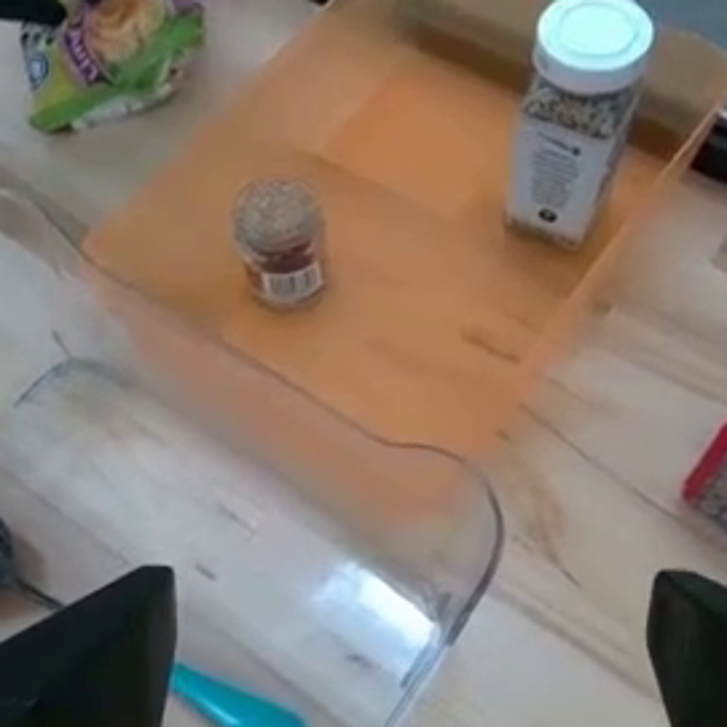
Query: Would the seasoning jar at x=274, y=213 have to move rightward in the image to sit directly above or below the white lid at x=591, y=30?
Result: Yes.
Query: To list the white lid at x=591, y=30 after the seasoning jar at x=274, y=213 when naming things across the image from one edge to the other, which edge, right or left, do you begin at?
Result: Left.
